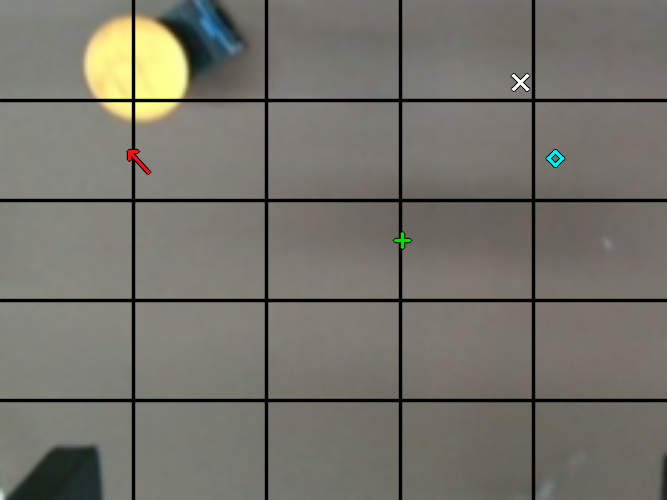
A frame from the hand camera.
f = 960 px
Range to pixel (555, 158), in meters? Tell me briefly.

0.422 meters from the camera.

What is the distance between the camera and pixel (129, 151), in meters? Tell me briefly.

0.457 meters, roughly.

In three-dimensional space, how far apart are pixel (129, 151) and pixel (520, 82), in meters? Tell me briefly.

Around 0.184 meters.

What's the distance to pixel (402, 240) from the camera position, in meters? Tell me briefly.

About 0.449 meters from the camera.

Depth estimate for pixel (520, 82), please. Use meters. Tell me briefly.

0.412 meters.

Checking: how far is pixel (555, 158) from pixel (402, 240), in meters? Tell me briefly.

It's about 0.081 meters.

